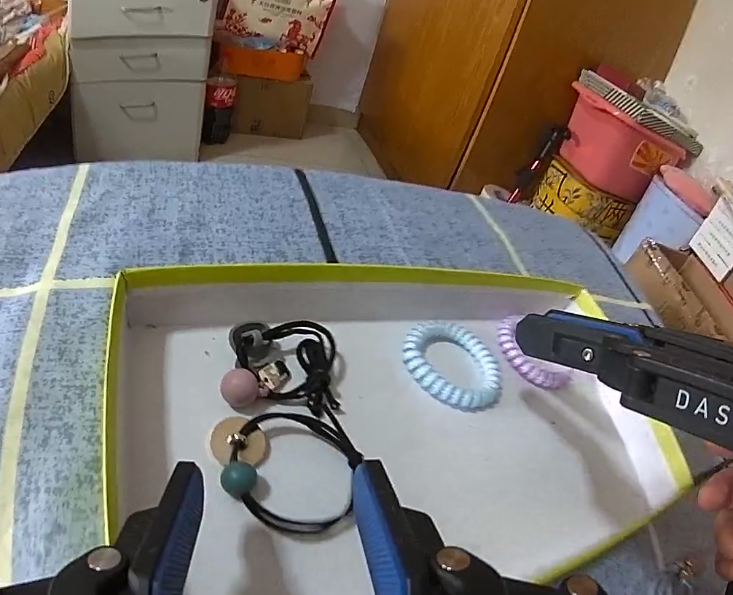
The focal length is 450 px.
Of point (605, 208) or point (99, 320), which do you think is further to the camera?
point (605, 208)

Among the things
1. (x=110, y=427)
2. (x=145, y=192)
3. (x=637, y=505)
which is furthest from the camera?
(x=145, y=192)

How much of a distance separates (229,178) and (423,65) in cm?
113.2

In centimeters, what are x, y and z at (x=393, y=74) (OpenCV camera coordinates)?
(12.2, -76.5, 140.9)

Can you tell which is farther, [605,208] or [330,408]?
[605,208]

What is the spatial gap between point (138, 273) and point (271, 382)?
0.072 meters

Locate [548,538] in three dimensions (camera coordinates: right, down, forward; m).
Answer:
(0.089, 0.104, 0.172)

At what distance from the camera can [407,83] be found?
1.312 m

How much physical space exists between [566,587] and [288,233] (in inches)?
9.25

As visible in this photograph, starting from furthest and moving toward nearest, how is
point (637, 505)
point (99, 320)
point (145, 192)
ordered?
point (145, 192)
point (637, 505)
point (99, 320)

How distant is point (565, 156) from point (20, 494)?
1.206m

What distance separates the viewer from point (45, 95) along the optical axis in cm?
78.9

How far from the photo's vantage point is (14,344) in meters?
0.151

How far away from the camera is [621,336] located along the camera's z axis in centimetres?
15.3

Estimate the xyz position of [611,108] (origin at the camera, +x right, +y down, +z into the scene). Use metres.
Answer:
(0.575, -0.440, 0.849)

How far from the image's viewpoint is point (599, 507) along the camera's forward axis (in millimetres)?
194

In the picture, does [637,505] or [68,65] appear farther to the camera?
[68,65]

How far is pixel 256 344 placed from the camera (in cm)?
18.2

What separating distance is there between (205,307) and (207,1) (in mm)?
1090

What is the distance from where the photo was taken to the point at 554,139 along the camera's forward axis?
102.4 cm

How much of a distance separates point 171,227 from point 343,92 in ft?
5.392

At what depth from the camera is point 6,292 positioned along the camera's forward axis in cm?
17.0

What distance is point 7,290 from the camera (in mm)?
171
